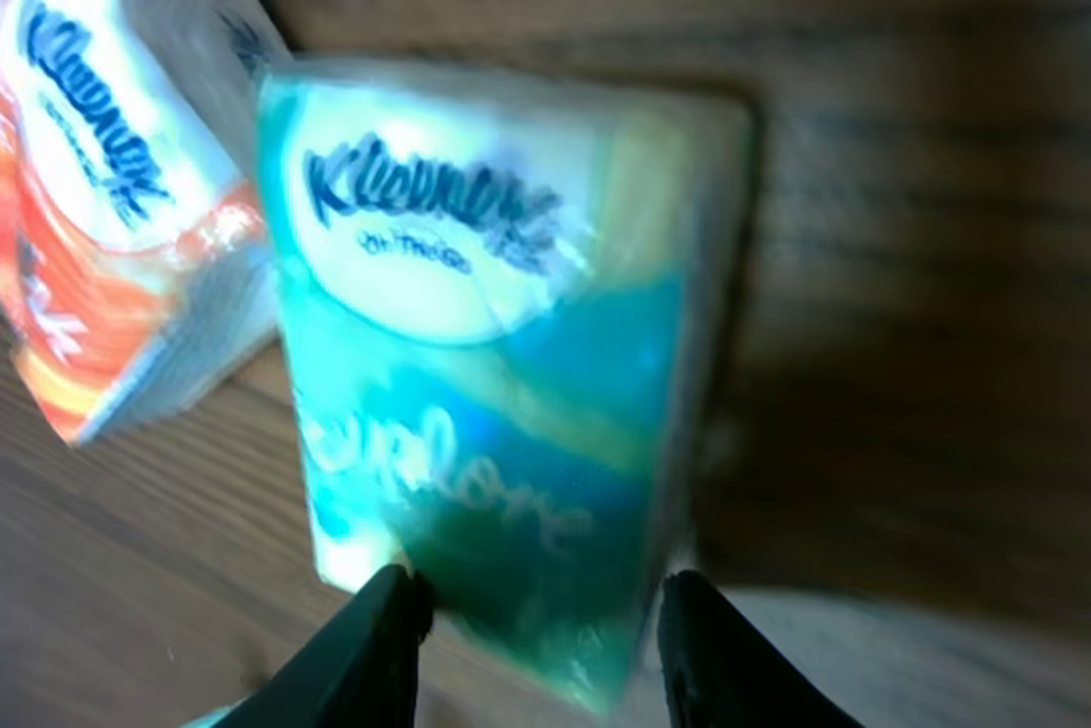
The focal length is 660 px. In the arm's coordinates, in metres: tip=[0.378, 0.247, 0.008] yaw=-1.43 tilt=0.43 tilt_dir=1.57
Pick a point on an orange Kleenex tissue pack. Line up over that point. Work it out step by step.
Orange Kleenex tissue pack: at (89, 201)
Where the gripper would land: (556, 602)
Error right in the picture: about -0.062 m
Error up in the picture: about 0.055 m
Picture right, in the arm's axes = (cos(yaw), sin(yaw)) = (cos(-1.43), sin(-1.43)) = (0.140, -0.990)
Picture up, in the arm's axes = (-sin(yaw), cos(yaw)) = (0.990, 0.140)
Move = error right * picture right + error up * picture up = -0.062 * (0.140, -0.990) + 0.055 * (0.990, 0.140) = (0.046, 0.069) m
Target = tip + move = (0.378, 0.247) + (0.046, 0.069) = (0.424, 0.316) m
Length of the move = sqrt(0.046^2 + 0.069^2) = 0.083 m
Lined up before the move (within 0.02 m)? 0.083 >= 0.02, so no
